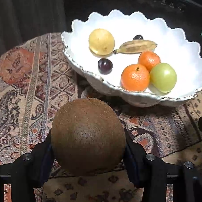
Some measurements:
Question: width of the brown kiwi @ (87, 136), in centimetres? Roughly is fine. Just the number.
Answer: 5

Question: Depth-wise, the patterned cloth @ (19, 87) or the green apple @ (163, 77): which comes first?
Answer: green apple

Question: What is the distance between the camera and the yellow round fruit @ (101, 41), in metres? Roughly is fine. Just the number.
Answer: 0.24

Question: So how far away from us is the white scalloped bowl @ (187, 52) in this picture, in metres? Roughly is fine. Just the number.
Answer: 0.23

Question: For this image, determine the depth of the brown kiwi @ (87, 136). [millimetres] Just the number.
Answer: 82

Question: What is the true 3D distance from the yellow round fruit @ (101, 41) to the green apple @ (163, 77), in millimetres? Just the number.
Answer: 130

